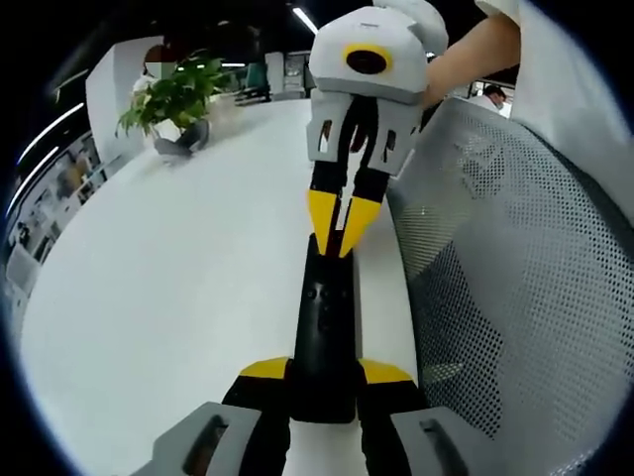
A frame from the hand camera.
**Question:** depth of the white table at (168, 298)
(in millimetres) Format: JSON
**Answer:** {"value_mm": 152}

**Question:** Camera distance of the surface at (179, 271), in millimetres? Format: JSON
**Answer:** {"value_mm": 175}

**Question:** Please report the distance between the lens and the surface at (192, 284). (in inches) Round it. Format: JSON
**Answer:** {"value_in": 7}

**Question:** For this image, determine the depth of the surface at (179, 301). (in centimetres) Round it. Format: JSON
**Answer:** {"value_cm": 15}

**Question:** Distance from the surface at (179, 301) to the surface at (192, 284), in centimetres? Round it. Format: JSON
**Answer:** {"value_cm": 2}

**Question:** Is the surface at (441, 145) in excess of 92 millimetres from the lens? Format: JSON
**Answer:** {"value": true}

